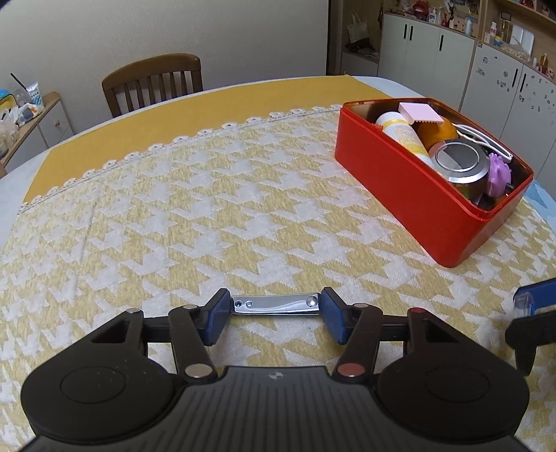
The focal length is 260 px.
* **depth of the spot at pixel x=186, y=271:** 18.9 cm
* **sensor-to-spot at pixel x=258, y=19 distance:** 86.2 cm
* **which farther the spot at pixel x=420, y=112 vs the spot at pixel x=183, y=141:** the spot at pixel x=183, y=141
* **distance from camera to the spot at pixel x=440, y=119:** 22.7 cm
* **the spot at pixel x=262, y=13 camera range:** 84.5 cm
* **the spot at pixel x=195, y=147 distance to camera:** 30.3 cm
